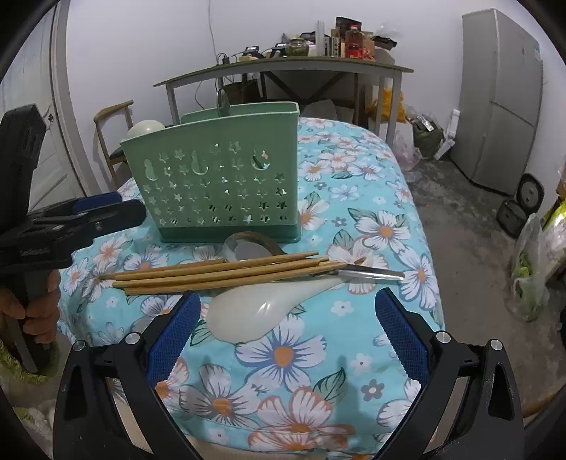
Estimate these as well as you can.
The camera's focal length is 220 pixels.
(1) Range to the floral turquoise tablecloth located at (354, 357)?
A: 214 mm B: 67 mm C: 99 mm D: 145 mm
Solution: D: 145 mm
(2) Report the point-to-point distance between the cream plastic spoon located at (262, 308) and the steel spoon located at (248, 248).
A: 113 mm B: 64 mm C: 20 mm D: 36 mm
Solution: B: 64 mm
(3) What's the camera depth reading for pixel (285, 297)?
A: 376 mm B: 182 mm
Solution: B: 182 mm
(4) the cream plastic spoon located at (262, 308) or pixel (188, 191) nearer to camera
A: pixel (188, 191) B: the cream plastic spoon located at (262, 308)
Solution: B: the cream plastic spoon located at (262, 308)
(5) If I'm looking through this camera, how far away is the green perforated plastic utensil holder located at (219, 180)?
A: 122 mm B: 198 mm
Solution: B: 198 mm
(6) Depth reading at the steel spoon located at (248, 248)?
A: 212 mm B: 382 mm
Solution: A: 212 mm
